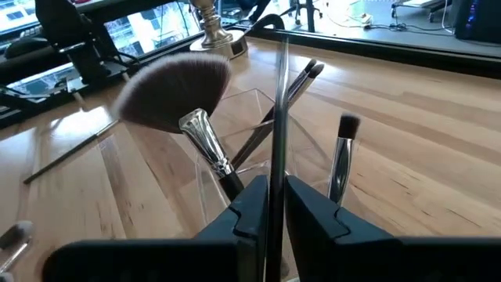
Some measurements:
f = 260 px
Q: Suppose a robot must pull the fan-headed brush near (174, 97), not push it, so it lines up with the image centre. Which side of the fan-headed brush near (174, 97) should the gripper hold, left or right?
[A] left [B] right
A: B
Q: Would the short flat-tipped brush near (342, 153) sit on the right once the photo is rotated through 180 degrees?
[A] no [B] yes
A: A
Q: If a printed copy of the photo were rotated by 180 degrees twice, where would the short flat-tipped brush near (342, 153) be, left or right?
[A] left [B] right
A: B
